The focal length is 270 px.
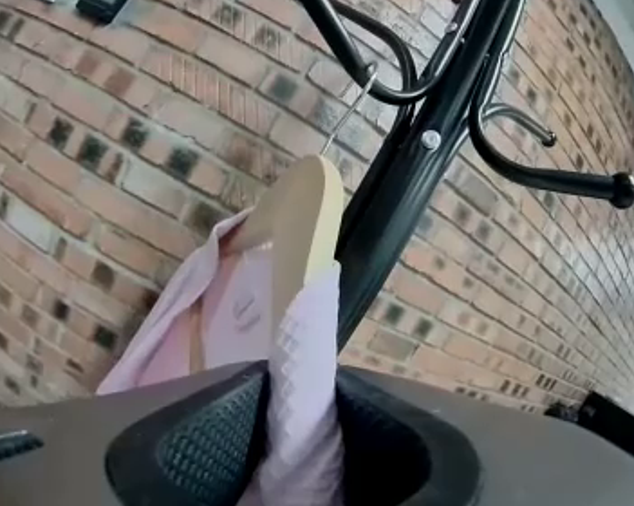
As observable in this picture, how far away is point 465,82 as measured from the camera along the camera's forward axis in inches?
6.05

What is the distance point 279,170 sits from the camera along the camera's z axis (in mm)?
432

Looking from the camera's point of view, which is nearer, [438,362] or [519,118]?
[519,118]

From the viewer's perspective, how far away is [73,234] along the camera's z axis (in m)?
0.382

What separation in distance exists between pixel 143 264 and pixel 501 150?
773 mm

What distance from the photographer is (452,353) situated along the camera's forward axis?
0.632 metres

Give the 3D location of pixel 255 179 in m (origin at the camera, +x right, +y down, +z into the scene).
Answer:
(-0.101, -0.119, 0.427)

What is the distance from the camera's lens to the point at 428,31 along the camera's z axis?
1.407ft

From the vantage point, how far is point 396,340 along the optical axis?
0.575 meters

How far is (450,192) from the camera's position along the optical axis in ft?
1.715

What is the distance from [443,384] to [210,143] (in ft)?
2.475

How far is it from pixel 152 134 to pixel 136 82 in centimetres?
9.9

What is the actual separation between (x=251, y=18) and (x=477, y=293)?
0.738 meters

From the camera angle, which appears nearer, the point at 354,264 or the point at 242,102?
the point at 354,264

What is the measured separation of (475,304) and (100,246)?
2.605 feet

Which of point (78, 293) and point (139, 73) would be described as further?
point (78, 293)

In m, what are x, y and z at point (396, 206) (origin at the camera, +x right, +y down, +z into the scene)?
(0.049, -0.028, 0.163)

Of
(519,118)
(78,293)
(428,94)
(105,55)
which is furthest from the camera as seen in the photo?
(78,293)

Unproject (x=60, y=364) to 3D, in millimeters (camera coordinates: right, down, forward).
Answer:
(-533, 260, 433)

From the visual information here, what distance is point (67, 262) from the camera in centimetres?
39.1

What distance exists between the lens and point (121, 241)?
405 millimetres

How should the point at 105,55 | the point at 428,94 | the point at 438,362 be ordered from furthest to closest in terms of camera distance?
the point at 438,362 > the point at 105,55 > the point at 428,94
